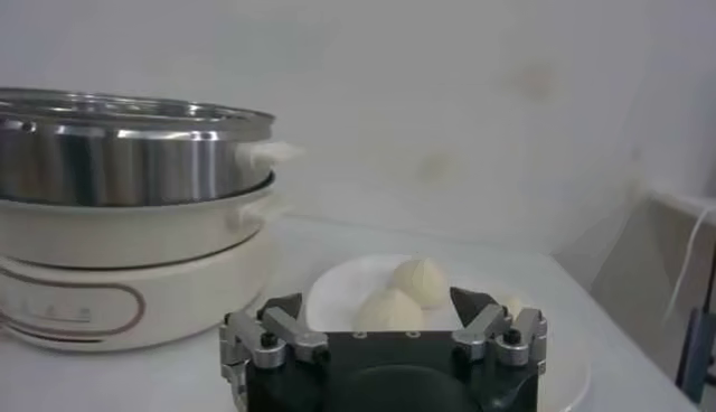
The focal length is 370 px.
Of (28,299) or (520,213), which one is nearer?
(28,299)

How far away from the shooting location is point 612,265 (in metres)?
0.72

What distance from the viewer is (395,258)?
58.3 cm

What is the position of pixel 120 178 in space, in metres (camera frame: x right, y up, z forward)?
(-0.190, 0.027, 0.288)

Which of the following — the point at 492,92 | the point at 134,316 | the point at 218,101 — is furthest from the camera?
the point at 218,101

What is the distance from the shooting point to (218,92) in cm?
73.2

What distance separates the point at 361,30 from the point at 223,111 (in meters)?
0.30

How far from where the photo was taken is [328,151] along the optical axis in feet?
2.36

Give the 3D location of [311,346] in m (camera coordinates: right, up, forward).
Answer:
(-0.020, -0.053, 0.146)

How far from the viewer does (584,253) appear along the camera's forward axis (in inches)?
28.30

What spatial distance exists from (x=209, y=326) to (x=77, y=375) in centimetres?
11.1

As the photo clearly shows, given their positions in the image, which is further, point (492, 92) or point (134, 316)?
point (492, 92)

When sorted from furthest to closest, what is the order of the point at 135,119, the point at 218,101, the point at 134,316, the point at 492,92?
the point at 218,101 → the point at 492,92 → the point at 134,316 → the point at 135,119

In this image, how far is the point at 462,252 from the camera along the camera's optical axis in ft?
2.29

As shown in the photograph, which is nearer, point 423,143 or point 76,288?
point 76,288

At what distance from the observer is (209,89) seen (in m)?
0.73

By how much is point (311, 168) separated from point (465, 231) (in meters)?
0.33

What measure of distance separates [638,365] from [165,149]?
563 mm

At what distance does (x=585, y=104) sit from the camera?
0.65 m

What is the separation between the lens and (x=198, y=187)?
1.075ft

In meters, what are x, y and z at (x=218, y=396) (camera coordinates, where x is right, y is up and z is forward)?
(-0.124, -0.160, 0.318)

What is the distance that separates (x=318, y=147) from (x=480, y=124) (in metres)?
0.31

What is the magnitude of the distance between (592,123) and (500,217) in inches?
9.01
